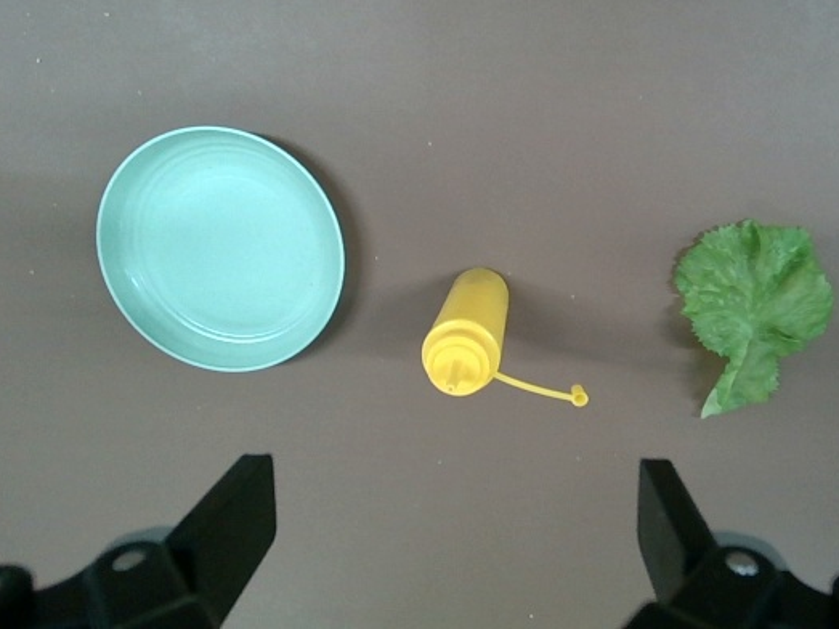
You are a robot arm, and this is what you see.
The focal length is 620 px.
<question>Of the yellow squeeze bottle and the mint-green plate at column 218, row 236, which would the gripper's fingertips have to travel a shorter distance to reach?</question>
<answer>yellow squeeze bottle</answer>
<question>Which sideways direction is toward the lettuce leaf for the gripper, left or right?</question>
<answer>right</answer>
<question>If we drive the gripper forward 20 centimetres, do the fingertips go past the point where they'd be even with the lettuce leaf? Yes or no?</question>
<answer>No.</answer>
